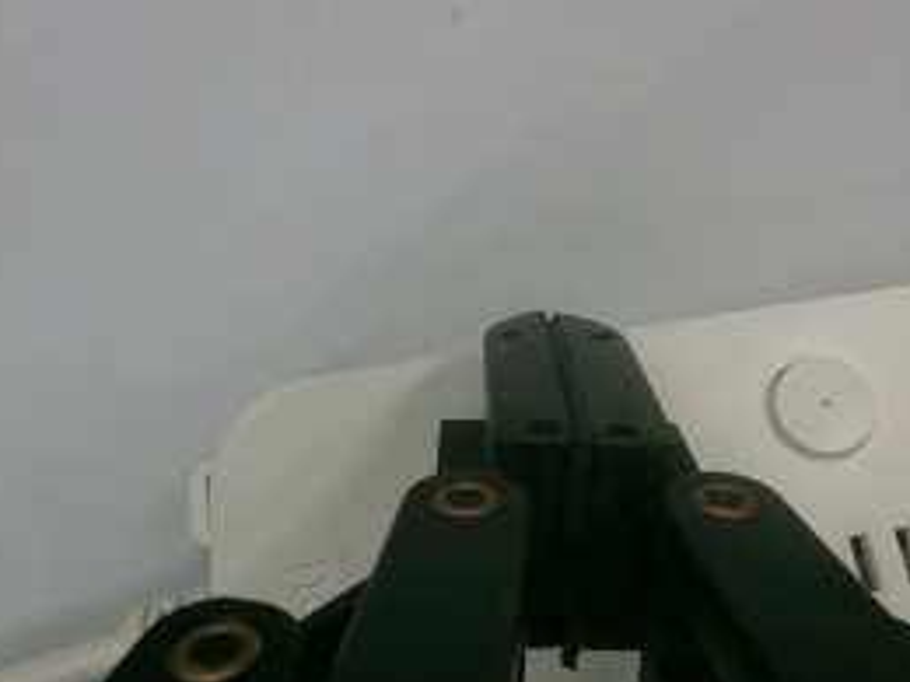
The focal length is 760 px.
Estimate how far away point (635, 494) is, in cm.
8.4
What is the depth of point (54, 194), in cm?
16.1
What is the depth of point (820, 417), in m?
0.107
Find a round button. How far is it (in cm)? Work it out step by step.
Location: (820, 400)
Endpoints: (771, 407), (873, 407)
Apparent size = 873 − 771 = 102 px
Actual size ≈ 1.4 cm
Distance = focal length × actual size ÷ apparent size = 760 × 1.4 ÷ 102 = 10.4 cm
